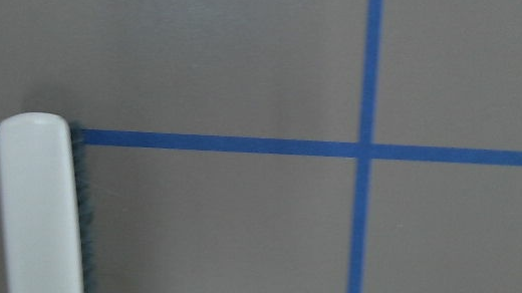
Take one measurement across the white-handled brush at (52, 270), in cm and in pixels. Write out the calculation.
Actual size ~ 4.5 cm
Edge pixels: (7, 274), (82, 268)
Size in pixels = sqrt((82 - 7)**2 + (274 - 268)**2) = 75 px
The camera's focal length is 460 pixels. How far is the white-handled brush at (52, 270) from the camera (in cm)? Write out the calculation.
Depth = focal length * actual size / size in pixels = 460 * 4.5 / 75 = 27.6 cm
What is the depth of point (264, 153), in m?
0.323
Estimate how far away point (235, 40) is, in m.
0.320
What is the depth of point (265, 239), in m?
0.324
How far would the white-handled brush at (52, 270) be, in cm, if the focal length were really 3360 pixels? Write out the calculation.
Depth = focal length * actual size / size in pixels = 3360 * 4.5 / 75 = 201.6 cm
